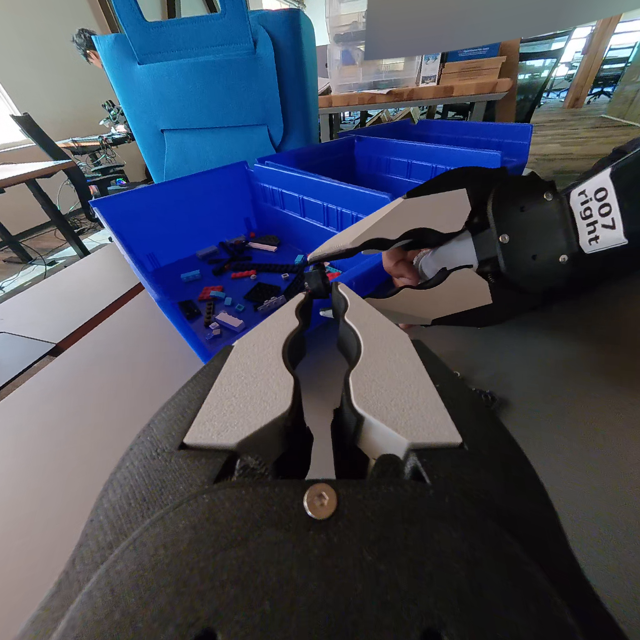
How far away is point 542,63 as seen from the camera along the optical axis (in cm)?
151.5

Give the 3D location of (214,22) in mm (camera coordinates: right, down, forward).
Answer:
(-144, -405, 365)

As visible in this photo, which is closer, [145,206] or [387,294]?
[387,294]

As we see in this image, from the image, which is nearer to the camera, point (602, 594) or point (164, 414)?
point (164, 414)

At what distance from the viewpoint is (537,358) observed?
0.228 m

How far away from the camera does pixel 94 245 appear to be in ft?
8.323

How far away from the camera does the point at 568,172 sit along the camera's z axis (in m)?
2.866

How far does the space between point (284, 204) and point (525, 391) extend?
0.344 m

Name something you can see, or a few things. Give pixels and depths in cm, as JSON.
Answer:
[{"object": "table", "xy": [69, 415], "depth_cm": 22.0}, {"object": "blue bin", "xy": [173, 221], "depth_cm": 37.7}]

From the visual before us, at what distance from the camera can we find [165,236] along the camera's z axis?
14.92 inches

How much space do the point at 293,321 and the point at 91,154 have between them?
3.950m

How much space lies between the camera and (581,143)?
11.718ft

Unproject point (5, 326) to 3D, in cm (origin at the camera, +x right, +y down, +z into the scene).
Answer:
(-37.2, 0.8, 31.8)

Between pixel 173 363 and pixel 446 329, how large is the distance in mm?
262

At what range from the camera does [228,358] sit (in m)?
0.089

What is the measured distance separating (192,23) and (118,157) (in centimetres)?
372.3

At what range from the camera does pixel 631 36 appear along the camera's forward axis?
393.0 centimetres

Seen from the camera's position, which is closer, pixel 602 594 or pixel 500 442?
pixel 500 442
